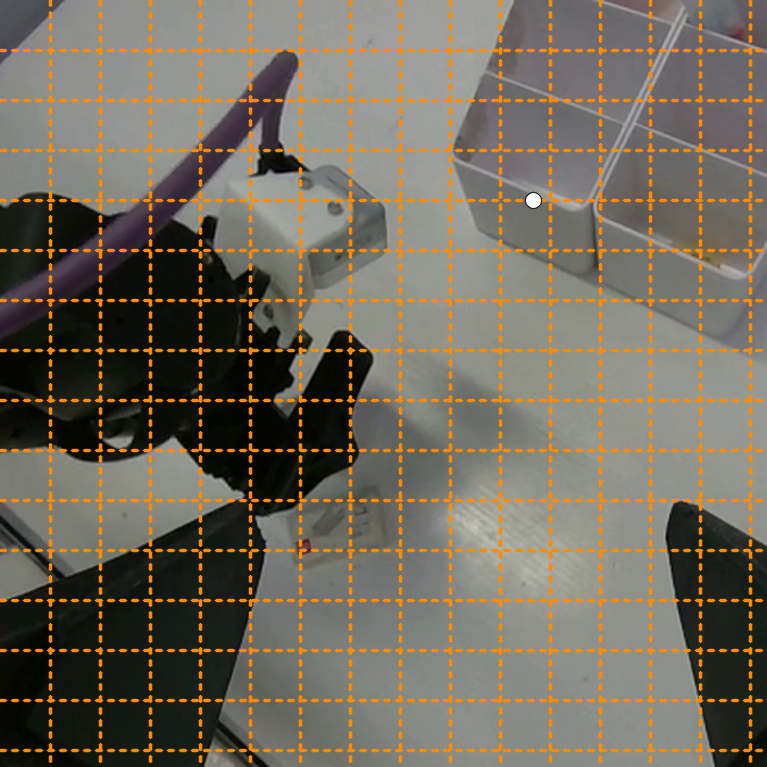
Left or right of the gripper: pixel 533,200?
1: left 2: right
2
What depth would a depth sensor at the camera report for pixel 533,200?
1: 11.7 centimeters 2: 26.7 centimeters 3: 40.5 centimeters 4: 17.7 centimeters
3
